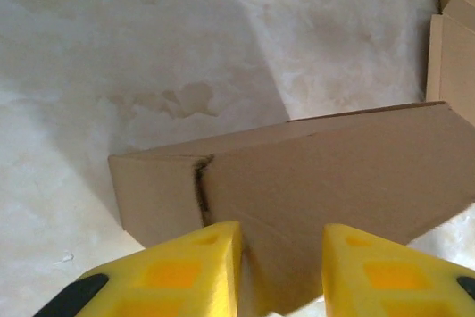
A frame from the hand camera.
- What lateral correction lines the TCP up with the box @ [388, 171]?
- right 45 millimetres
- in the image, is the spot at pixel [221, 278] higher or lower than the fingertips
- lower
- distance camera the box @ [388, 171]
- 148 millimetres
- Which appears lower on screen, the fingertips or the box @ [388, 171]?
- the fingertips
